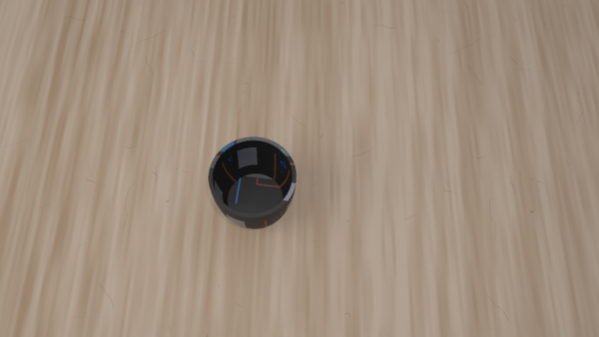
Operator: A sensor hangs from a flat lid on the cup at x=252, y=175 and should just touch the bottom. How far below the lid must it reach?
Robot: 0.03 m
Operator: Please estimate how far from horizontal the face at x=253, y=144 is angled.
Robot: 89°
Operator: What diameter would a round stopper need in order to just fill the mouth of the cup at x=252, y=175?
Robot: 0.04 m
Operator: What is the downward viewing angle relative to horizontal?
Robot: 66°
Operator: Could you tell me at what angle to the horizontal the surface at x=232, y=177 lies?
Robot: 74°
